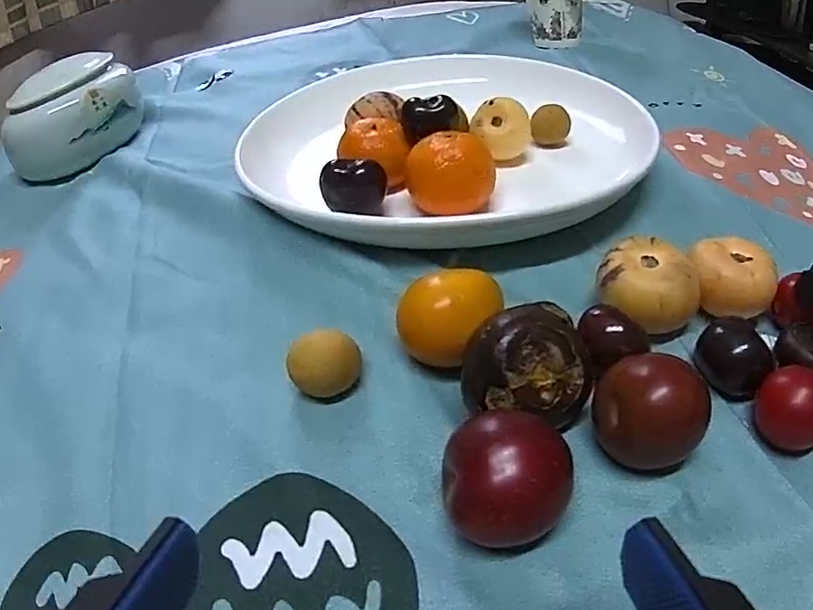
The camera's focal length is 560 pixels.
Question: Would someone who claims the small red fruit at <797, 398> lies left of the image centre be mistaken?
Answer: Yes

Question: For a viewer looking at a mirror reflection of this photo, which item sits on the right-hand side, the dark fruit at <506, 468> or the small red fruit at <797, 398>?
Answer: The dark fruit

